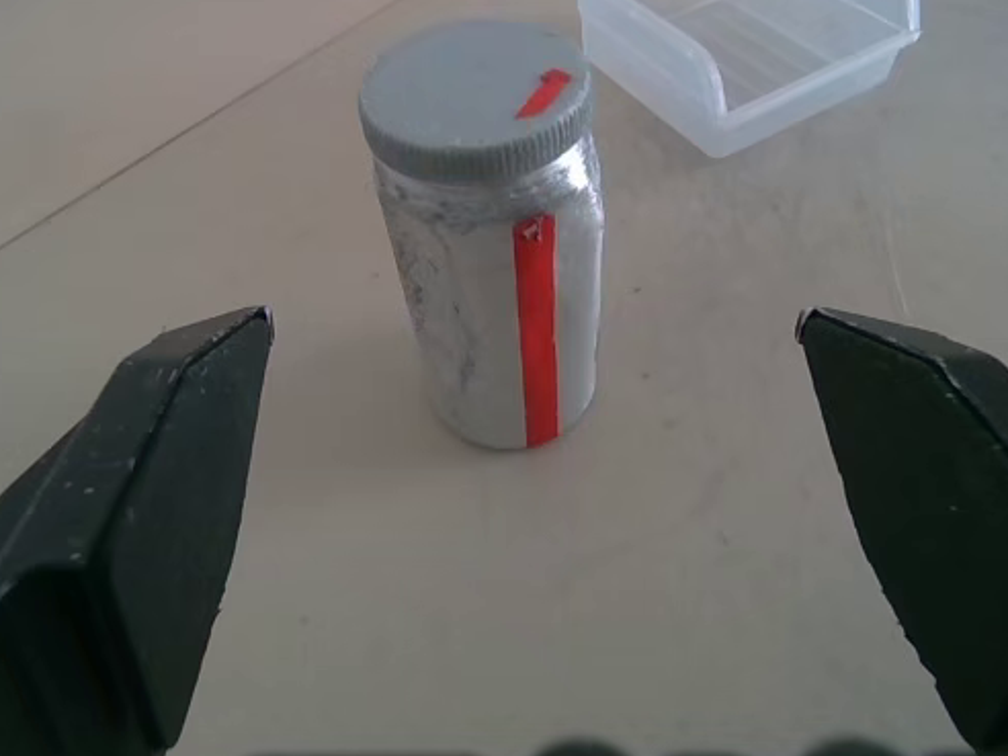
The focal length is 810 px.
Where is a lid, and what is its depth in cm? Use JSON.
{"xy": [468, 101], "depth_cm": 16.6}
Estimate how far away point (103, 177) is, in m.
0.346
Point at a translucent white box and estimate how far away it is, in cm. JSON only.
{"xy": [740, 13], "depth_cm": 38.2}
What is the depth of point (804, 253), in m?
0.276
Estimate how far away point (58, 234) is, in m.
0.325
